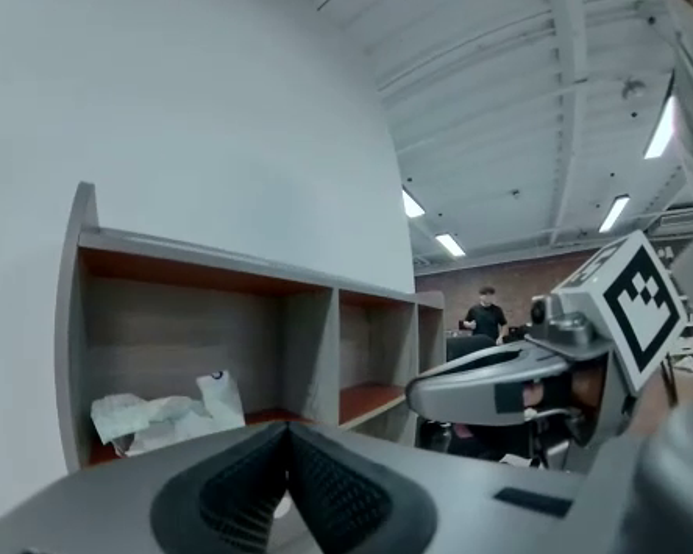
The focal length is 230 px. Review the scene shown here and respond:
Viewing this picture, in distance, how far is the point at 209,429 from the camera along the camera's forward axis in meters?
0.166

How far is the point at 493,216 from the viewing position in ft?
11.582

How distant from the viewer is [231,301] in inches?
13.37

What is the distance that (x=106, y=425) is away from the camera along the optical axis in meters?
0.098

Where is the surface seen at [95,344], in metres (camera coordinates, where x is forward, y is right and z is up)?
(0.170, -0.290, -0.073)

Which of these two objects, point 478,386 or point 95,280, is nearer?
point 478,386

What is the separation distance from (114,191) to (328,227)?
449 millimetres

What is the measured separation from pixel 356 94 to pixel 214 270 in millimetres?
1099

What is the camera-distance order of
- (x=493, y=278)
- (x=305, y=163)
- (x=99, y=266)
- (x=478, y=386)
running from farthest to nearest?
(x=493, y=278) → (x=305, y=163) → (x=99, y=266) → (x=478, y=386)

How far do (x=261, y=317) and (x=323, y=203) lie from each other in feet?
1.116

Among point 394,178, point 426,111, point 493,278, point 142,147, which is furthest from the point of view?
point 493,278

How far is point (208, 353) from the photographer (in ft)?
0.952

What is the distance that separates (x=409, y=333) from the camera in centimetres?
57.5

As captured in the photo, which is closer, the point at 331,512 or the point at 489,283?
the point at 331,512

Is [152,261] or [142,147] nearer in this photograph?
[152,261]

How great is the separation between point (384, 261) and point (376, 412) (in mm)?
498

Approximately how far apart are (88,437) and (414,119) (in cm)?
247.9

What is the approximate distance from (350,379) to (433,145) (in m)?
2.402

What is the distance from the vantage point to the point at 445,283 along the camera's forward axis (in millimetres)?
5187

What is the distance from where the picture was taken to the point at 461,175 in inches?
103.90

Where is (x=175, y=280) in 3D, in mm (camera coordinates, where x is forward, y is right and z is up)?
(242, -209, 1)

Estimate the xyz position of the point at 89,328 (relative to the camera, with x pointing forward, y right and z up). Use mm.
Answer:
(167, -294, -52)

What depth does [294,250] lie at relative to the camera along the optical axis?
47.7 centimetres
